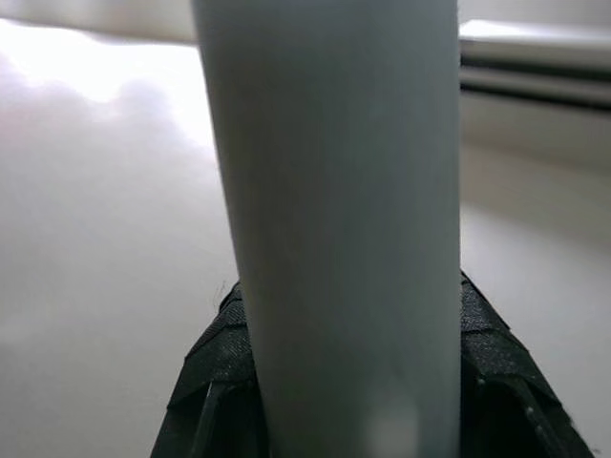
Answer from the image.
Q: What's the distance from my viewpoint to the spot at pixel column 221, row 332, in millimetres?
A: It's roughly 70 millimetres from the lens.
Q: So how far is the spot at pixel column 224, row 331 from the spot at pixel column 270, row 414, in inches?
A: Close to 0.7 inches.
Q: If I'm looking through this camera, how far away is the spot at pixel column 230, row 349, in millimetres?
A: The spot at pixel column 230, row 349 sits about 66 millimetres away.
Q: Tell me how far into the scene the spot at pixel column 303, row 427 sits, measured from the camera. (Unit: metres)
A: About 0.061 metres from the camera.
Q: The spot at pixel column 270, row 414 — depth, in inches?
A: I'd estimate 2.5 inches.
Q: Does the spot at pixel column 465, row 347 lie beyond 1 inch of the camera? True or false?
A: True.
